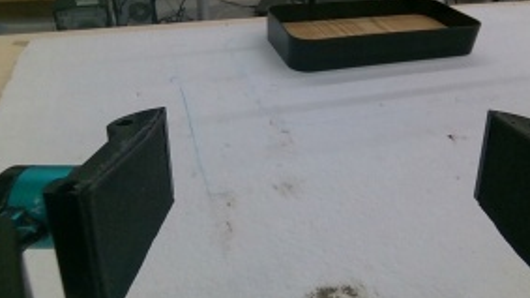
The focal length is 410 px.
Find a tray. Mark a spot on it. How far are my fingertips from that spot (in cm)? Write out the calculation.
Where the fingertips would meet: at (319, 139), depth ≈ 11.4 cm
Tray: at (336, 42), depth ≈ 35.0 cm
Forward = object depth - fingertip depth = 35.0 - 11.4 = 23.6 cm
Right of the fingertips ≈ 3.4 cm
Down from the fingertips ≈ -6.8 cm
Total distance = √(forward² + right² + down²) = √(23.6² + 3.4² + (-6.8)²) = 24.8 cm
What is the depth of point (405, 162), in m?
0.258
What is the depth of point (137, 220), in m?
0.081
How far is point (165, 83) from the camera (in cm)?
33.3
